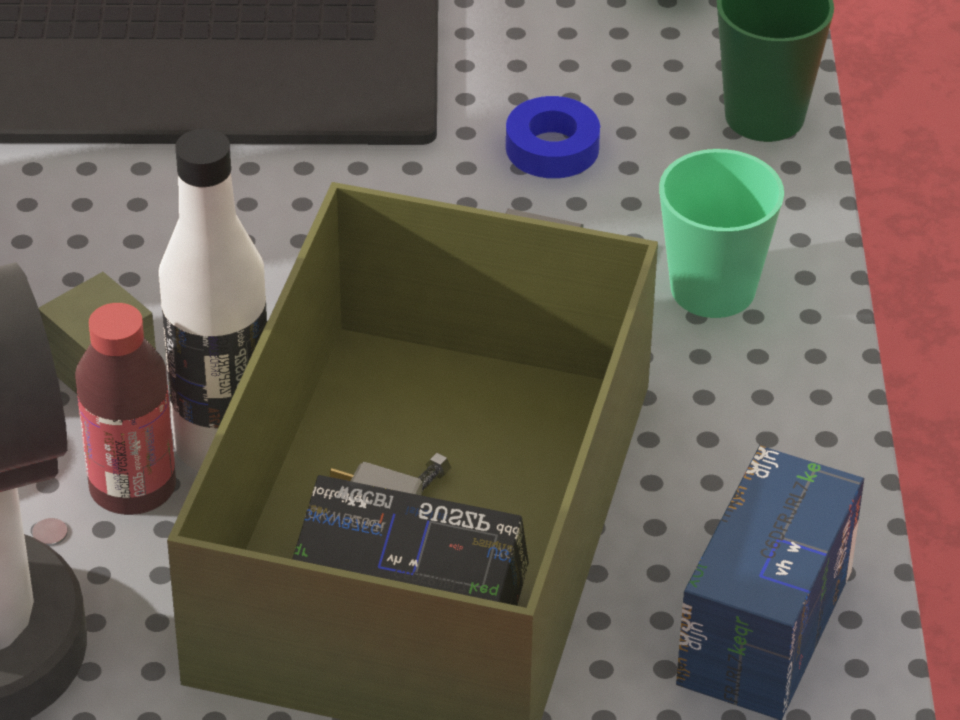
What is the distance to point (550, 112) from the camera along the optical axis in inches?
79.47

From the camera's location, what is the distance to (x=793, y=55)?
196.4cm

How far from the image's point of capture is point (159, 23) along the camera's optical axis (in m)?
2.091

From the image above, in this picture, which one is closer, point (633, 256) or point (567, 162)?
point (633, 256)

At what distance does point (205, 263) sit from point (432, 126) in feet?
1.176

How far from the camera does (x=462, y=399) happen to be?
1845mm

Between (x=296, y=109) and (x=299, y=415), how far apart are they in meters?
0.287

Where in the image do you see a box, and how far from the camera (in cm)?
[768, 582], 163.7 cm

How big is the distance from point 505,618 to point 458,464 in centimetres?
24.4

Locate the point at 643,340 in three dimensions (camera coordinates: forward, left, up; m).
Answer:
(1.794, -0.097, 0.012)

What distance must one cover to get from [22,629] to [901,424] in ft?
3.945

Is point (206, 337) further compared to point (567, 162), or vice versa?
point (567, 162)

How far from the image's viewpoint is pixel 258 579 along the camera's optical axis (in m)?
1.605

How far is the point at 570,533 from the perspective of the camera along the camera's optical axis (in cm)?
164.6

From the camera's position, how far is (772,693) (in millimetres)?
1659

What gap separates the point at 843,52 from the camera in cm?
306.7

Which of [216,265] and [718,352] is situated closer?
[216,265]

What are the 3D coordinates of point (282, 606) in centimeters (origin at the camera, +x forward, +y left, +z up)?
(161.5, 10.5, -13.2)
